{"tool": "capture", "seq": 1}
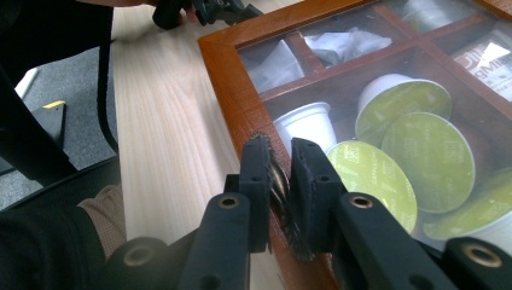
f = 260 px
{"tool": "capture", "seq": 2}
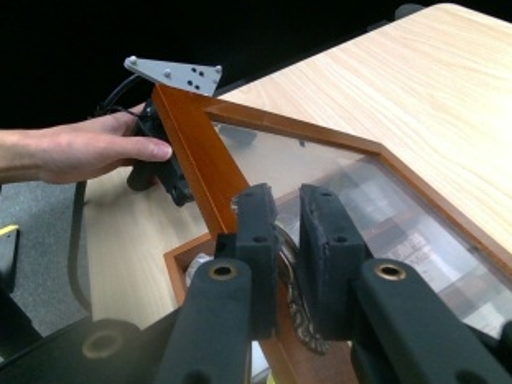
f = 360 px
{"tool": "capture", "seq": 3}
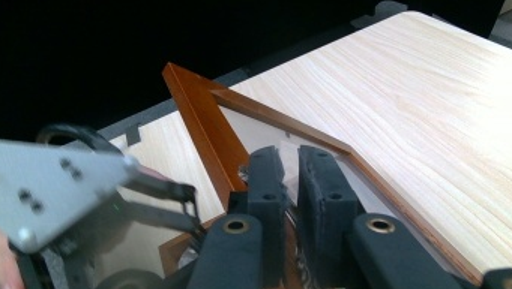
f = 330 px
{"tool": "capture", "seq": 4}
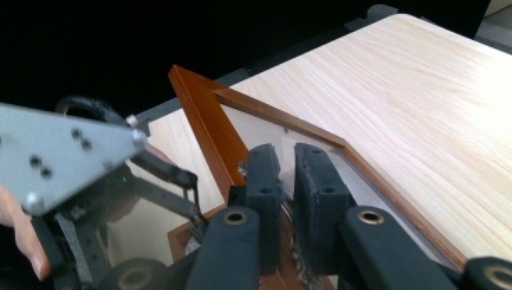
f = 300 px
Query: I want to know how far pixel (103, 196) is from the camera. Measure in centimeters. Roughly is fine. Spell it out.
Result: Nineteen centimetres.
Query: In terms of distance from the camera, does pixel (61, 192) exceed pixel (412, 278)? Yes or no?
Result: Yes.
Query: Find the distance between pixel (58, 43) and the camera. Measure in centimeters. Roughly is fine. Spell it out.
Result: Eighty centimetres.
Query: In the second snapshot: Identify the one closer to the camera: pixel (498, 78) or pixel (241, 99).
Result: Pixel (498, 78).
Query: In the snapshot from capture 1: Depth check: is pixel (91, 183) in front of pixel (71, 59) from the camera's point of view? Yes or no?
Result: Yes.
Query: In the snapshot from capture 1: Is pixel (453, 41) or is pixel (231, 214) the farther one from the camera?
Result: Pixel (453, 41).
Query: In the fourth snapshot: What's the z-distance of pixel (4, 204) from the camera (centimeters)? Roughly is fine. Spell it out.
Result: Twenty centimetres.
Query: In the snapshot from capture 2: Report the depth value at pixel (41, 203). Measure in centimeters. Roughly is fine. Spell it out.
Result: One hundred fifty-six centimetres.
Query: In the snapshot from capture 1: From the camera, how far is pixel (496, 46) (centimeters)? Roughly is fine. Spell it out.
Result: Fifteen centimetres.
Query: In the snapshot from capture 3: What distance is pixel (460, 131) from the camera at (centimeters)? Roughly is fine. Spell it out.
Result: Thirty-seven centimetres.
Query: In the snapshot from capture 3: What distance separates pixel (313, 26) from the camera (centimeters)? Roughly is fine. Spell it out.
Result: One hundred twelve centimetres.
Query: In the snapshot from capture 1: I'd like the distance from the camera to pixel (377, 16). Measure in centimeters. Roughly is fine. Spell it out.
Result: Eighteen centimetres.
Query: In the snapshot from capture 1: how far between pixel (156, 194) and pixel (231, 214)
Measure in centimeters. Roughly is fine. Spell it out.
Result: Fifteen centimetres.
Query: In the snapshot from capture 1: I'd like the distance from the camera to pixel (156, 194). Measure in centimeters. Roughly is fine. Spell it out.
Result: Twenty centimetres.
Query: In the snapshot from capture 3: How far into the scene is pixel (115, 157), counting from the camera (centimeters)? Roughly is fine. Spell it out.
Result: Sixteen centimetres.
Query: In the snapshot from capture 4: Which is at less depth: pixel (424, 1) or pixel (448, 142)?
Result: Pixel (448, 142).
